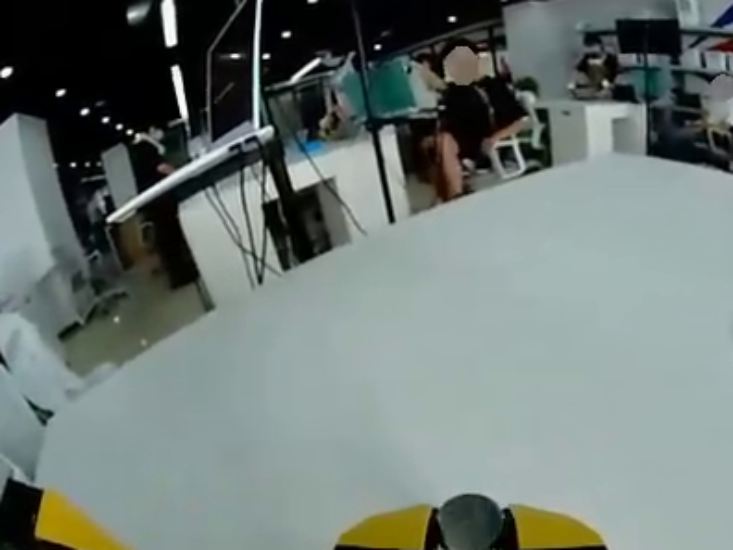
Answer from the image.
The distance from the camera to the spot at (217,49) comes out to 0.7 m.
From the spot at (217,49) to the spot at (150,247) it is 3.9 m.
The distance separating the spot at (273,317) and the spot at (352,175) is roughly 1.7 m.
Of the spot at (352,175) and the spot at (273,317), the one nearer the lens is the spot at (273,317).
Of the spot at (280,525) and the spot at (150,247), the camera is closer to the spot at (280,525).
